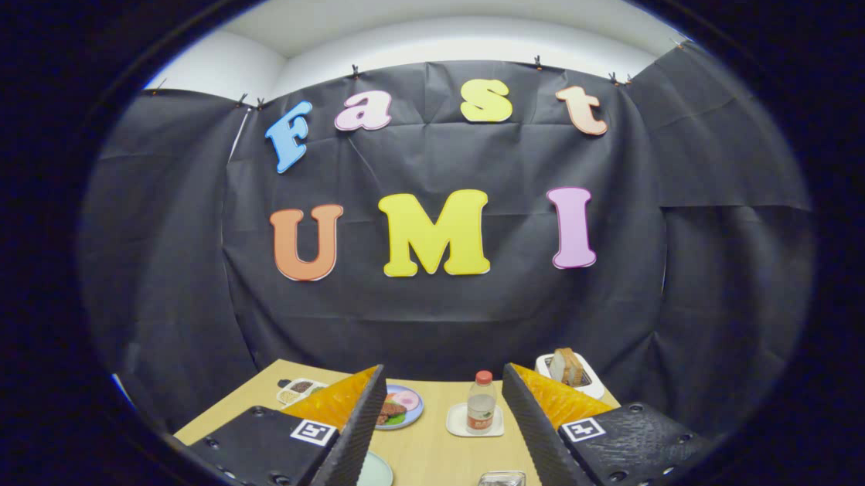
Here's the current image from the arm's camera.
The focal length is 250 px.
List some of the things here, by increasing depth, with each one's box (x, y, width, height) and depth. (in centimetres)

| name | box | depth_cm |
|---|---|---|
| white tray | [535, 353, 70, 46] | 35.7 |
| clear plastic bottle | [466, 370, 30, 65] | 40.2 |
| brown object | [550, 348, 34, 38] | 44.9 |
| white tray | [445, 403, 60, 34] | 50.4 |
| colorful foam letter | [556, 86, 52, 49] | 68.0 |
| colorful foam letter | [461, 79, 52, 43] | 72.4 |
| colorful foam letter | [547, 187, 49, 82] | 73.4 |
| colorful foam letter | [335, 90, 57, 41] | 75.2 |
| colorful foam letter | [264, 101, 48, 73] | 76.1 |
| colorful foam letter | [379, 189, 111, 88] | 76.7 |
| colorful foam letter | [270, 205, 73, 76] | 79.1 |

